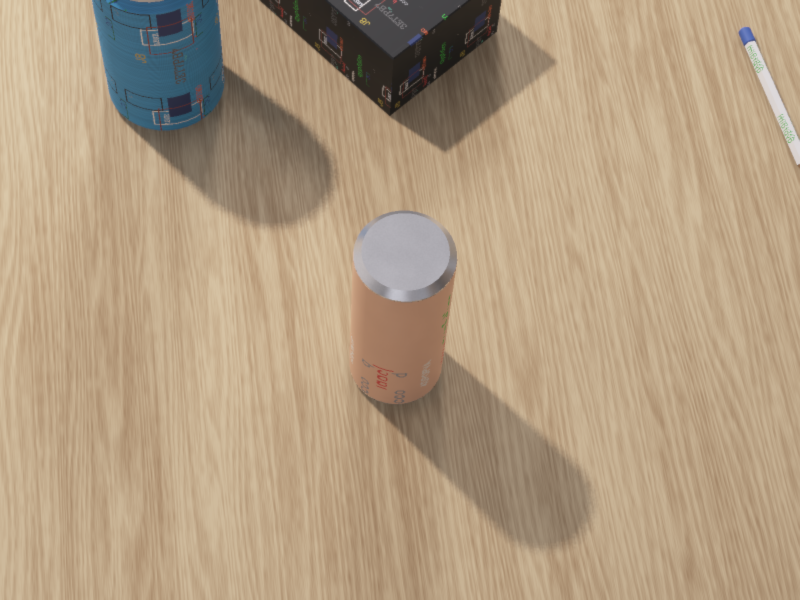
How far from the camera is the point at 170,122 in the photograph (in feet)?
3.464

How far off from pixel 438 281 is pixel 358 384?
13.1cm

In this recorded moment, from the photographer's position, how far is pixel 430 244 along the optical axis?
0.887 meters

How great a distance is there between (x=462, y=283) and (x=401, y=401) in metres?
0.089

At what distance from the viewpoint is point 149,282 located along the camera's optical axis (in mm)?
1021

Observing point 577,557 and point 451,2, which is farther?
point 451,2

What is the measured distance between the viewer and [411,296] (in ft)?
2.870

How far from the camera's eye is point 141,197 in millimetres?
1047

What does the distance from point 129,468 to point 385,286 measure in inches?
7.76

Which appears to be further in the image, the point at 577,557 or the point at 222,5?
the point at 222,5

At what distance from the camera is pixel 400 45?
1.032 meters

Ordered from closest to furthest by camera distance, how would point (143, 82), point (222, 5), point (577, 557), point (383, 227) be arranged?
point (383, 227), point (577, 557), point (143, 82), point (222, 5)

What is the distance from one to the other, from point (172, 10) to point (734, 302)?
1.205 feet

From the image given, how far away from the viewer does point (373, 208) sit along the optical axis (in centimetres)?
105.1

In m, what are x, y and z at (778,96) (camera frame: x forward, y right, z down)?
(1.091, 0.237, -0.127)

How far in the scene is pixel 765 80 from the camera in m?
1.097

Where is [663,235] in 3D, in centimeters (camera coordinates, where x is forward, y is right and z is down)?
(105.0, 15.9, -3.9)

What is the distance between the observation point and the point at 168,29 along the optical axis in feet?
3.199

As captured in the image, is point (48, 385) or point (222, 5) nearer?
point (48, 385)

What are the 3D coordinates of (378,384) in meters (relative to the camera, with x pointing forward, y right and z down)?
(0.968, -0.012, 0.047)

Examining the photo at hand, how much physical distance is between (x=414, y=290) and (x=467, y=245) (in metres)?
0.173

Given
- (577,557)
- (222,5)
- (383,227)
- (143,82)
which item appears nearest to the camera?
(383,227)

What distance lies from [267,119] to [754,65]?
1.016 feet
